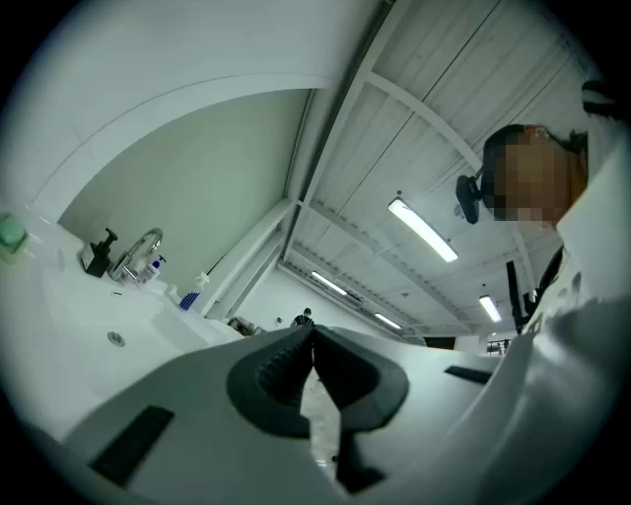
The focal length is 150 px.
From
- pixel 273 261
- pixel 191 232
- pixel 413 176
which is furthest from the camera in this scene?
pixel 273 261

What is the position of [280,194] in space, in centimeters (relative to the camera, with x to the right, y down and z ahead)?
(-48.0, -85.1, 210.5)

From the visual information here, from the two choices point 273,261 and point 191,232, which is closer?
point 191,232

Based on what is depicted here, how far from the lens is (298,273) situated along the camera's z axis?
183.69 inches

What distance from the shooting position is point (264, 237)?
2057 mm

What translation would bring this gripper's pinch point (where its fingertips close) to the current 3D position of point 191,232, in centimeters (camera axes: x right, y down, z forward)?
(-90.1, -19.9, 80.9)

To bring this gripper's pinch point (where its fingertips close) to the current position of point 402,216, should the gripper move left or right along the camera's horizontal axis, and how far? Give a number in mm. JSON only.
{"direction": "right", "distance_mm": 1005}

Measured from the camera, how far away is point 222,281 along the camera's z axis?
5.120 ft

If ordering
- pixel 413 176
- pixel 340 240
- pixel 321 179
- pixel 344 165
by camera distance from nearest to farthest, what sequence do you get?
pixel 413 176 < pixel 344 165 < pixel 321 179 < pixel 340 240

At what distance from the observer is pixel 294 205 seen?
2.411m

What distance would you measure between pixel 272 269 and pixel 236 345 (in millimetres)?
4809

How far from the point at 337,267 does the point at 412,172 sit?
2.862 meters

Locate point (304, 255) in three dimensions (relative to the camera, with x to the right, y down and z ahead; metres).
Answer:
(-0.227, 0.106, 3.873)

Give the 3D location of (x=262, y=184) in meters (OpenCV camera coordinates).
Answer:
(-0.533, -0.715, 1.465)

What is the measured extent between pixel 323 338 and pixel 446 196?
211.0 cm

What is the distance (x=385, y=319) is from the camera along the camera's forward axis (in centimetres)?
427.3

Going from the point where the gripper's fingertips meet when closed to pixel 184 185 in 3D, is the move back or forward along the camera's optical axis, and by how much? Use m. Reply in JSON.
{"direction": "forward", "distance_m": 0.530}

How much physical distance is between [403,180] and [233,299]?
3145 millimetres

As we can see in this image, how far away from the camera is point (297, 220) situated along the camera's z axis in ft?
9.181

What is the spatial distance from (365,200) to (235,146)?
68.57 inches

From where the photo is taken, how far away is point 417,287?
2.539m

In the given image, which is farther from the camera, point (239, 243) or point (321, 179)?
point (321, 179)

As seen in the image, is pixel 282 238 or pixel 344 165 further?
pixel 282 238

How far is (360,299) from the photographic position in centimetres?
436.8

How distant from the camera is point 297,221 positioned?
2818 millimetres

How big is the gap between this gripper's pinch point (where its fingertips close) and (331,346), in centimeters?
2.8

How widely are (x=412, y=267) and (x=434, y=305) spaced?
147.1 centimetres
